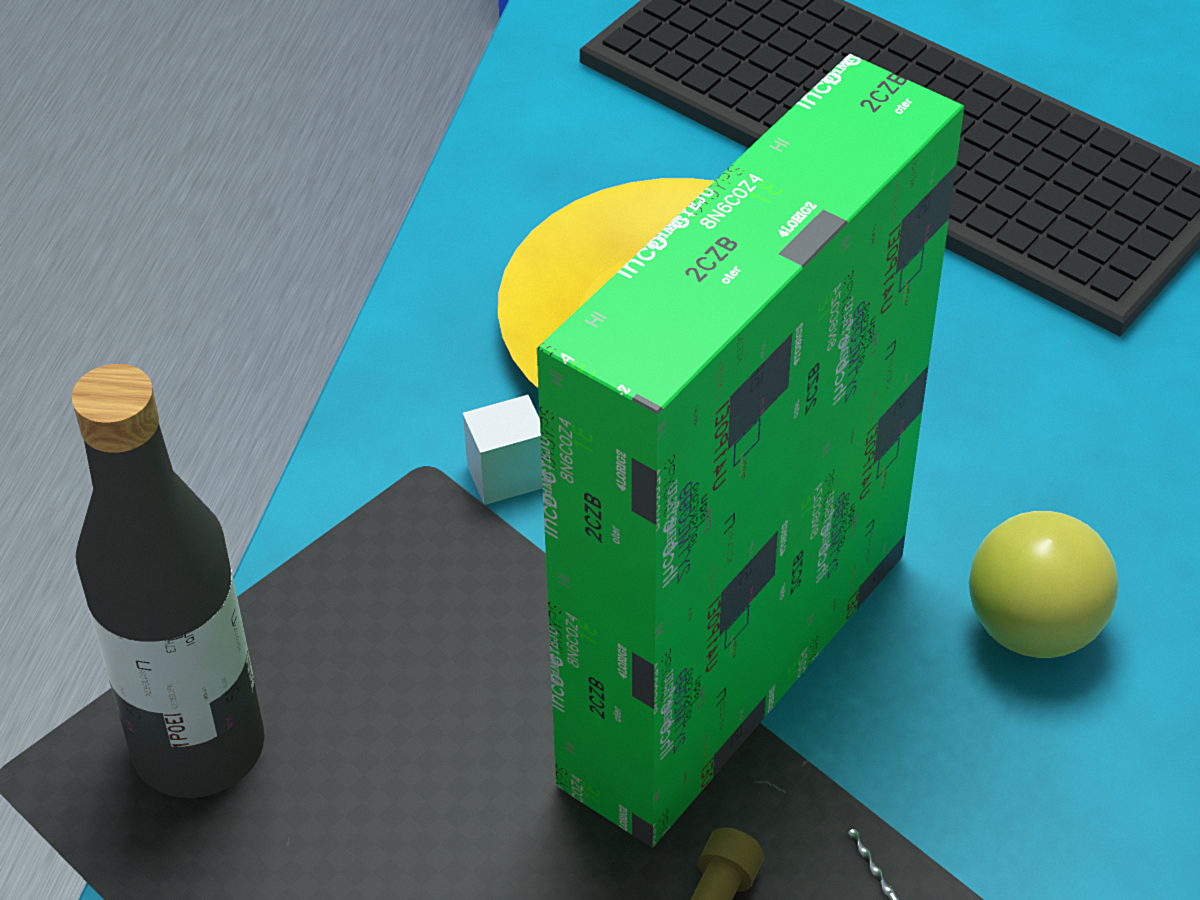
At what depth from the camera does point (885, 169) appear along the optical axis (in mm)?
889

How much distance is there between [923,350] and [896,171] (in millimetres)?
138

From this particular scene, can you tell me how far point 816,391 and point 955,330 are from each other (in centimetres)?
31.6

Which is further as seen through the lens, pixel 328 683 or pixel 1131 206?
pixel 1131 206

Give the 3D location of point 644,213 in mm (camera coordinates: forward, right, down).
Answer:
(1267, 24, -127)

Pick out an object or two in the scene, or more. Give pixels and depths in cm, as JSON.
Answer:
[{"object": "bottle", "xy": [162, 598], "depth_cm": 93.6}, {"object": "keyboard", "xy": [1018, 151], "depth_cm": 128.9}]

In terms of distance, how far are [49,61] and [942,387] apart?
171.3 centimetres

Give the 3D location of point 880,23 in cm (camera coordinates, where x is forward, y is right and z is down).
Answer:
(136.3, 16.2, -24.6)

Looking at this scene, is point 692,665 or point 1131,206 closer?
point 692,665

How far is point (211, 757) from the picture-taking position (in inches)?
40.21

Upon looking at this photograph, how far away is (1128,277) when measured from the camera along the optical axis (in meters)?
1.23

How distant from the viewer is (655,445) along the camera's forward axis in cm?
82.2

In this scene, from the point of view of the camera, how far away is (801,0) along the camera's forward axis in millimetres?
1378

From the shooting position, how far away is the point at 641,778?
98.6 cm

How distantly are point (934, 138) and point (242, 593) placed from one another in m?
0.41

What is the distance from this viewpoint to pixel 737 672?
1004 mm

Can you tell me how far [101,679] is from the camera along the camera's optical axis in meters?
2.10

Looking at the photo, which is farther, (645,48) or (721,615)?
(645,48)
